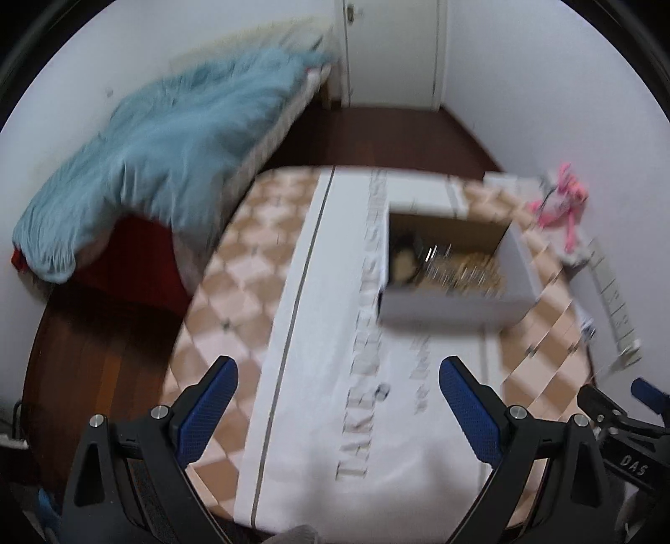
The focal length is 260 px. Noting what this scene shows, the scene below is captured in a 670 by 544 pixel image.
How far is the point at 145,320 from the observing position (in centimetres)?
79.8

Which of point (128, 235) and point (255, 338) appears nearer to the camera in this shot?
point (255, 338)

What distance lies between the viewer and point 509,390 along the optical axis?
22.5cm

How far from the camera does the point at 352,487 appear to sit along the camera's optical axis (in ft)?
0.61

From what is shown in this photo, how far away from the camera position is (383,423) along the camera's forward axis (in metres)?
0.22

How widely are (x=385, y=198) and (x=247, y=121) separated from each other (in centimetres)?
38.9

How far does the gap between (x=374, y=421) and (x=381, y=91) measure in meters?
2.50

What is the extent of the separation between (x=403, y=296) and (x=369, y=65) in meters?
2.36

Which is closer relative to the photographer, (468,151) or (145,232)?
(145,232)

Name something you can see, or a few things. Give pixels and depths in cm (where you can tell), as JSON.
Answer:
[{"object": "small dark ring", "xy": [382, 393]}, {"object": "blue duvet", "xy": [168, 139], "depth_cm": 34.1}, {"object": "white lettered runner", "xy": [335, 334], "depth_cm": 28.1}, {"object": "white cardboard box", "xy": [452, 310], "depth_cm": 24.7}]

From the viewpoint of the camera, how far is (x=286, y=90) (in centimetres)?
70.2

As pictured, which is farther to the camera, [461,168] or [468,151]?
[468,151]

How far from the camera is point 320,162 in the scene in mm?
1322

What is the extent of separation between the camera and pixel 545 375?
0.738ft

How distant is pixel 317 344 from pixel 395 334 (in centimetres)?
8.7

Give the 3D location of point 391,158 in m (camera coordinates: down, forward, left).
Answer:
(-0.724, 1.326, -0.315)

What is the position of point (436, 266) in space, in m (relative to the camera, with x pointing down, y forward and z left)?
(-0.024, 0.324, -0.133)

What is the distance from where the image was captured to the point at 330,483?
7.51 inches
